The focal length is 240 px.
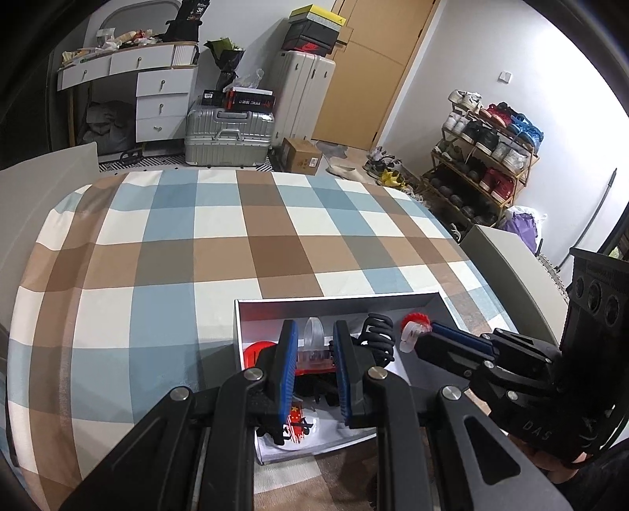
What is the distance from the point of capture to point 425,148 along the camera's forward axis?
68.00 inches

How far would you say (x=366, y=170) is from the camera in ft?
5.646

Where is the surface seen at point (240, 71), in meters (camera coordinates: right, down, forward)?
(-0.536, -1.425, 1.256)

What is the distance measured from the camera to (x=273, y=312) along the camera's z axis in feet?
0.517

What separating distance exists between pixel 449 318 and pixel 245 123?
1250mm

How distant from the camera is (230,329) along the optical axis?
0.623 feet

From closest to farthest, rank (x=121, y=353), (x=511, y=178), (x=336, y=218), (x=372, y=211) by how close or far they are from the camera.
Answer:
1. (x=121, y=353)
2. (x=336, y=218)
3. (x=372, y=211)
4. (x=511, y=178)

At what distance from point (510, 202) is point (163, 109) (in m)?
2.083

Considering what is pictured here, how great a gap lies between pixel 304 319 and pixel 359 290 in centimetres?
11.0

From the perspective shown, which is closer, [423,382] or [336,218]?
[423,382]

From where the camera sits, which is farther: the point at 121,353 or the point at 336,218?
the point at 336,218

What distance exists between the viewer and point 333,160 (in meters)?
1.714

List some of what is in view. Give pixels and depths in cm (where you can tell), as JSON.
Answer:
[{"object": "clear-and-red clip", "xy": [315, 354]}, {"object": "open grey box", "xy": [338, 305], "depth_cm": 17.2}, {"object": "checked cloth", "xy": [220, 252], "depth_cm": 24.4}]

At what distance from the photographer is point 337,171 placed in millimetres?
1480

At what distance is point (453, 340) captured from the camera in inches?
5.35

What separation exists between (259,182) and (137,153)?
137.7 cm

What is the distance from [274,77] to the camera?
1214 millimetres

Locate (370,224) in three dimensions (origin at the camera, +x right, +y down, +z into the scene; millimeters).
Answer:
(89, -70, 372)
